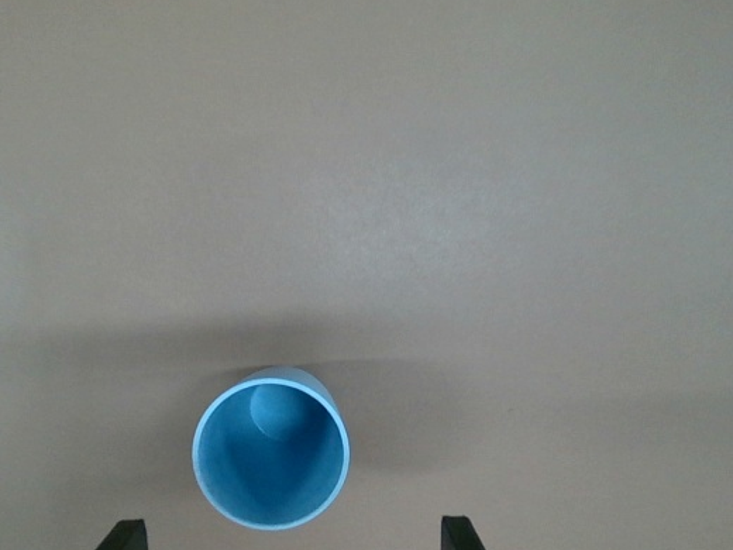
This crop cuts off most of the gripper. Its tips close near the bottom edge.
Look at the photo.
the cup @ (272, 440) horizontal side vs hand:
Left
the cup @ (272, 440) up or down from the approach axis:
Down
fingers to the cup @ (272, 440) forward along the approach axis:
7.8 in
